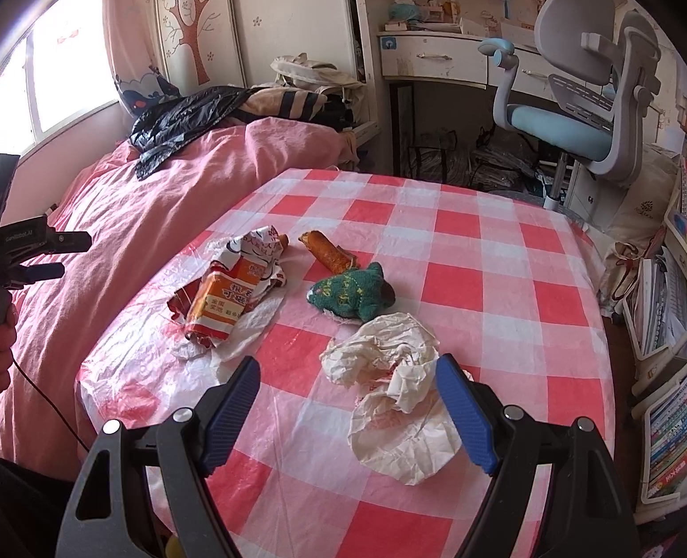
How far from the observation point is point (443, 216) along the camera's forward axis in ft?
1.042

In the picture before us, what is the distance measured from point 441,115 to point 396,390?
5.175 ft

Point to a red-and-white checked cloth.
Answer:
(481,240)

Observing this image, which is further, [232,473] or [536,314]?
[536,314]

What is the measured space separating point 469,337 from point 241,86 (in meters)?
1.399

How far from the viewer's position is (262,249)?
10.23 inches

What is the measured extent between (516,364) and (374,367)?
110mm

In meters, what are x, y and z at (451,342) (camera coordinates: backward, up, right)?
(-0.191, -0.048, 0.081)

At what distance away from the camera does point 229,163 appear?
45.9 cm

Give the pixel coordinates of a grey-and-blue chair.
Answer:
(583, 103)

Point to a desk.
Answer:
[437, 59]

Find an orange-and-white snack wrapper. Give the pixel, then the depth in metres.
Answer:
[228,298], 0.223 metres

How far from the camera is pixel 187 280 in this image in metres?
0.279

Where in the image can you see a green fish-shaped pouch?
(352,294)

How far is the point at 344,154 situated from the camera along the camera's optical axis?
65.3 cm

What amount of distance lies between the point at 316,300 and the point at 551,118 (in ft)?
2.093

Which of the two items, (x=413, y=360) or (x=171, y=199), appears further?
(x=171, y=199)

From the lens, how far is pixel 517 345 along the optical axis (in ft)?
0.582

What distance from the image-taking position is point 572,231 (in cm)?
27.4

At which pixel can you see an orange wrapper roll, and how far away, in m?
(328, 254), 0.260 m

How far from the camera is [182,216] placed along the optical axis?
35.0cm

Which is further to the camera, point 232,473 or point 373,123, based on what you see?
point 373,123

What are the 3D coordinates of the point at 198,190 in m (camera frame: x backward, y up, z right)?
(-0.382, 0.145, -0.233)
